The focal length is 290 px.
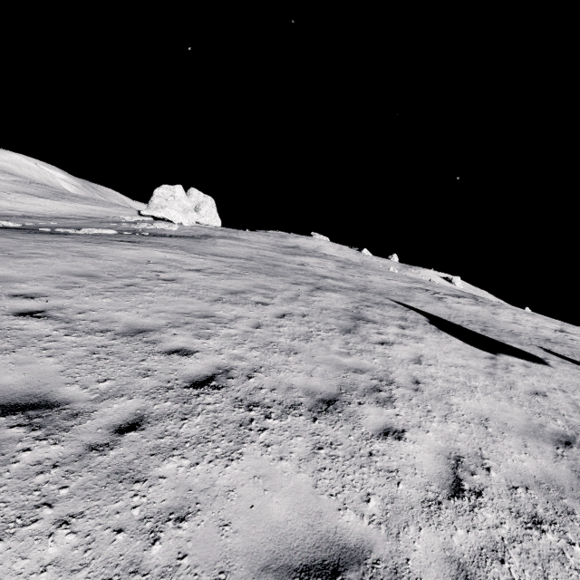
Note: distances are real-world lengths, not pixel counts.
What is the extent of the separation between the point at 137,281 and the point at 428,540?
918cm

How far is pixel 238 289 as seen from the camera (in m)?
10.6

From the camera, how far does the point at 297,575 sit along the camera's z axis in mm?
2652

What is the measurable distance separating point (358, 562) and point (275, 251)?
23759 millimetres

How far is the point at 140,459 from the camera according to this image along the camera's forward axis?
3.39m

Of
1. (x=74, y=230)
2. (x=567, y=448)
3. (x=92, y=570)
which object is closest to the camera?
(x=92, y=570)

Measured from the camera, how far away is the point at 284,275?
1488cm

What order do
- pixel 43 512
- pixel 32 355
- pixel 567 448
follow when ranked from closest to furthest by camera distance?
pixel 43 512, pixel 32 355, pixel 567 448

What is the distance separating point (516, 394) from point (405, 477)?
5.37 m

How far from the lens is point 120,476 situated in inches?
124

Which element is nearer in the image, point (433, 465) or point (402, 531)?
point (402, 531)

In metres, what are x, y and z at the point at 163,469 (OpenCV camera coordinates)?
(-1.46, 2.07, 3.34)

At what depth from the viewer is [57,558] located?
238 cm

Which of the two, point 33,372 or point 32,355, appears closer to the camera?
point 33,372

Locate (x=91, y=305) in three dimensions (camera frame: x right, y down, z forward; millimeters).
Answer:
(-4686, 375, 6863)

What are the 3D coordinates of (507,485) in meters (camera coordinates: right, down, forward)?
(3.23, 2.90, 4.31)

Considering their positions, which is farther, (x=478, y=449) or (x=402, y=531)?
(x=478, y=449)

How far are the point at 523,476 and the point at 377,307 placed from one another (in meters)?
8.69

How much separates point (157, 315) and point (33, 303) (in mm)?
2548

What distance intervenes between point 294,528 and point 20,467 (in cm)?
291

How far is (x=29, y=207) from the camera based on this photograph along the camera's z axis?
3612 centimetres

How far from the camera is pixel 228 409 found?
14.9 feet

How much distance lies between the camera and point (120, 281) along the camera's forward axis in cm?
880
